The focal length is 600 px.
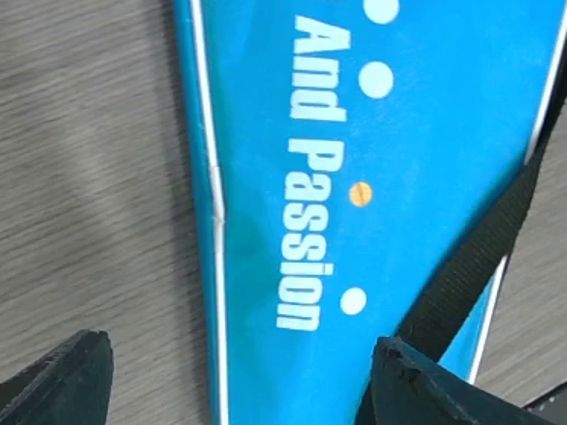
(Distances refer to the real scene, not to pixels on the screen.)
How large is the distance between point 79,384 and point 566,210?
26.0 cm

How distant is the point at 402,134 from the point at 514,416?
13.5 centimetres

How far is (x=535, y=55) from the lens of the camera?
229 millimetres

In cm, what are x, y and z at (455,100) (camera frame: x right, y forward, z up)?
(6.0, 21.8, 3.9)

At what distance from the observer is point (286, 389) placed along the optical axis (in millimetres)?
216

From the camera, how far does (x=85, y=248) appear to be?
0.703 feet

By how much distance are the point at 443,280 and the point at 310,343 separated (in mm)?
56

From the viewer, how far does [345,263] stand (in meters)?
0.212

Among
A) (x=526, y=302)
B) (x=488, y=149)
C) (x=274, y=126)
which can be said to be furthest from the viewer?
(x=526, y=302)

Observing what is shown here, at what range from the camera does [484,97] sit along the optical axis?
0.223 metres

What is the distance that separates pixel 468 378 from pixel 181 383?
0.116 m

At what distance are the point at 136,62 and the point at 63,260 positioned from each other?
0.246ft

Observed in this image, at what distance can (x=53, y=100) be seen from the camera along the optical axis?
205mm

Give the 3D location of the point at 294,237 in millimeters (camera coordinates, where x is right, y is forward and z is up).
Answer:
(3, 207, -9)

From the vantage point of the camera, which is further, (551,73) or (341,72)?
(551,73)

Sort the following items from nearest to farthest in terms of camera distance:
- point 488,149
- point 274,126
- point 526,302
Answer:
point 274,126, point 488,149, point 526,302

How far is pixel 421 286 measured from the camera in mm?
224

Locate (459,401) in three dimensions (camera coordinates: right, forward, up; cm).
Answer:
(2.9, 9.6, -3.1)

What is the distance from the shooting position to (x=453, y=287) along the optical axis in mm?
226

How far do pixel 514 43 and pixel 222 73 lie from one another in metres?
0.107

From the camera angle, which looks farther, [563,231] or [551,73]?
[563,231]

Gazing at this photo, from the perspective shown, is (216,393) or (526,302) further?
(526,302)

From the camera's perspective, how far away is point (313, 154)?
0.205 metres
